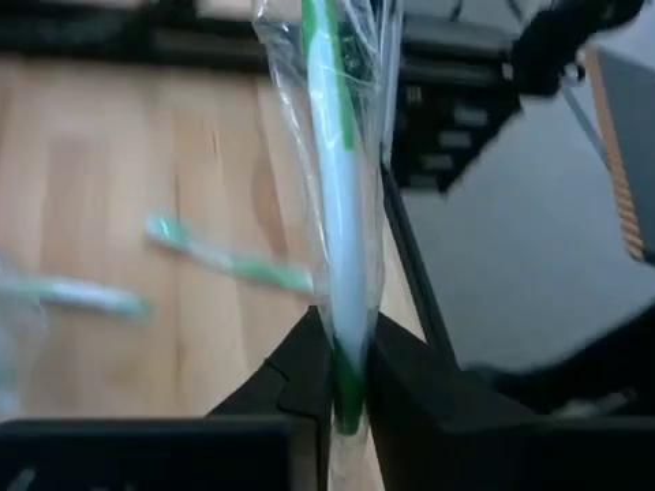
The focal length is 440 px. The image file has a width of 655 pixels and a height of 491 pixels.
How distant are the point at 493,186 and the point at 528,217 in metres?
0.170

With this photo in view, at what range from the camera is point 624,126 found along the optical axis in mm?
2190

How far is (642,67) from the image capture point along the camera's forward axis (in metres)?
2.572

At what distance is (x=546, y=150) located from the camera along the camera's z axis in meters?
1.896

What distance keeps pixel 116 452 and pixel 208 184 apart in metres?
0.345

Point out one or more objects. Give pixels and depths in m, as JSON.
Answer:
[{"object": "wrapped green toothbrush", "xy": [335, 177], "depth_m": 0.091}]

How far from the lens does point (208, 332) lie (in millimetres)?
302

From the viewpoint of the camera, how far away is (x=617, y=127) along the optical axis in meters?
2.163

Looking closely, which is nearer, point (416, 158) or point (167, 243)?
point (167, 243)

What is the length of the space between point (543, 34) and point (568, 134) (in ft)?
5.694

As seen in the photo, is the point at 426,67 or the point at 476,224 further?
the point at 476,224

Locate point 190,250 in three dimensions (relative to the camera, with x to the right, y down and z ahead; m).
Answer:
(-0.103, 0.004, 0.328)

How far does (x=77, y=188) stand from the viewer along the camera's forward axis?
0.327 meters

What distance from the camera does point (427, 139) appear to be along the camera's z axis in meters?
0.595

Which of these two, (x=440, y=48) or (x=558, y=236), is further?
(x=558, y=236)

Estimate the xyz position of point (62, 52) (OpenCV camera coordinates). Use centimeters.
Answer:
(-23.7, -17.2, 38.1)

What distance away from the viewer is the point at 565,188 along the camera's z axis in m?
1.801

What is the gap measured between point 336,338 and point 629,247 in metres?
2.028
